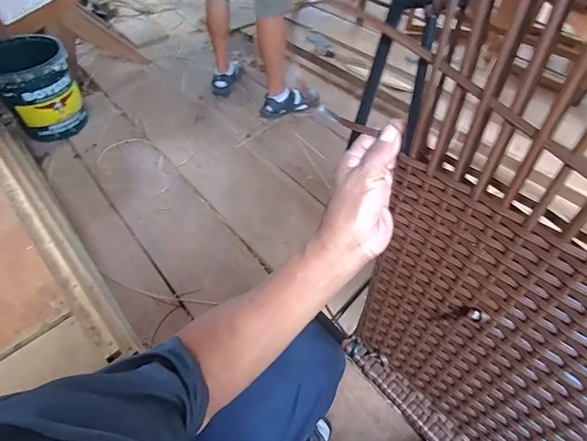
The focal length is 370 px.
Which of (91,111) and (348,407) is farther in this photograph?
(91,111)

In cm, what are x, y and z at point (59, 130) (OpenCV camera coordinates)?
(-97.8, -37.7, 156.5)

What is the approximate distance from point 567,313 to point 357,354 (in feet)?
0.790

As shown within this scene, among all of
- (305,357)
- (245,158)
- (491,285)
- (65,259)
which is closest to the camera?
(491,285)

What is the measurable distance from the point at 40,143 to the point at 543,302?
5.863ft

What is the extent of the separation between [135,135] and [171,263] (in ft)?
2.204

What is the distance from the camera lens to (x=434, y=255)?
13.24 inches

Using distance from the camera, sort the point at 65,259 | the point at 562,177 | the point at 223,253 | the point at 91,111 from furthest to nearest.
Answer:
the point at 91,111 > the point at 223,253 > the point at 65,259 > the point at 562,177

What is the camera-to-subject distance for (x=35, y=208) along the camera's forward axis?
104.3 cm

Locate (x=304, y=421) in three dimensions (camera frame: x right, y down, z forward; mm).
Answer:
(14, 261, 495)

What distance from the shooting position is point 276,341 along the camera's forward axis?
1.194ft

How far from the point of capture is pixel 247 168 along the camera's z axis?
143.4cm

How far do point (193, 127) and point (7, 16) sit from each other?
0.882 metres

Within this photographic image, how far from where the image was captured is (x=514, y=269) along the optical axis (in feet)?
0.932

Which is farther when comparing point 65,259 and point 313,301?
point 65,259

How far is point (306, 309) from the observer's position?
356 millimetres

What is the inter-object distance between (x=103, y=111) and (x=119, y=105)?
75mm

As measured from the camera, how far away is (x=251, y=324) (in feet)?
1.167

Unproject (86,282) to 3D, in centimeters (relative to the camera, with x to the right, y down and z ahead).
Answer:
(-49.8, 14.8, 91.1)

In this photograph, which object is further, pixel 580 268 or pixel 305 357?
pixel 305 357

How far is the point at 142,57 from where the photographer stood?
2.172m

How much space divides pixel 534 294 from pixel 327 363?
0.947ft

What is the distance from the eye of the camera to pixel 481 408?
35.3 centimetres
